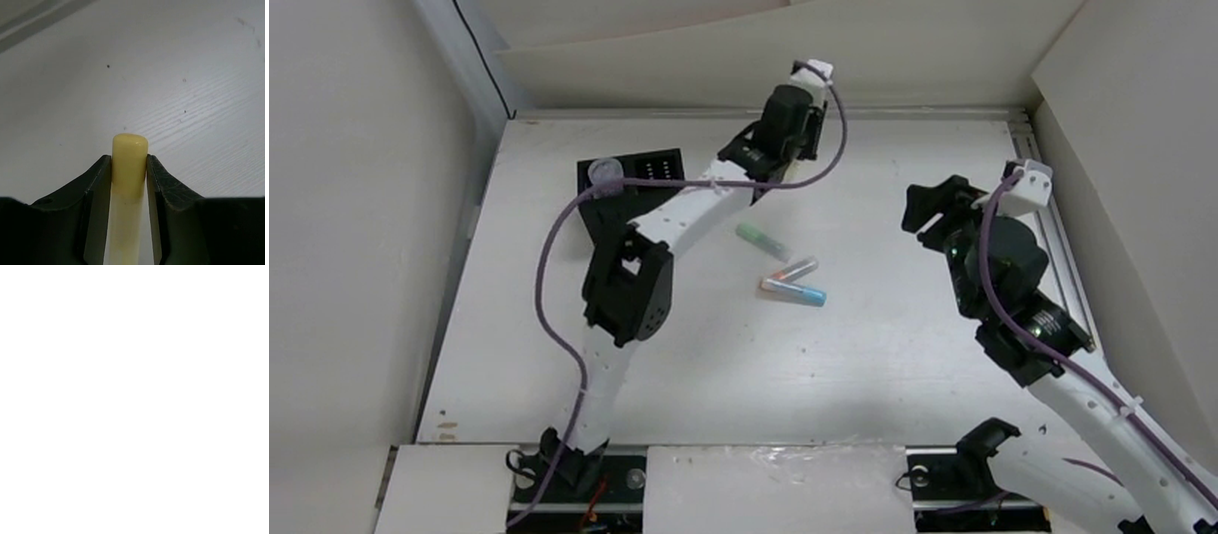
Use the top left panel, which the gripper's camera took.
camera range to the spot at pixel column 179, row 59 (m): 0.247
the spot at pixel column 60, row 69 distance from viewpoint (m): 0.262
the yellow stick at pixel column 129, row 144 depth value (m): 0.136
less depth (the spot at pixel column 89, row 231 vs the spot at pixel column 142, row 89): spot at pixel column 89, row 231
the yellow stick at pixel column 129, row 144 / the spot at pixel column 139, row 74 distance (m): 0.136
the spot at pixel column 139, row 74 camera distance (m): 0.249
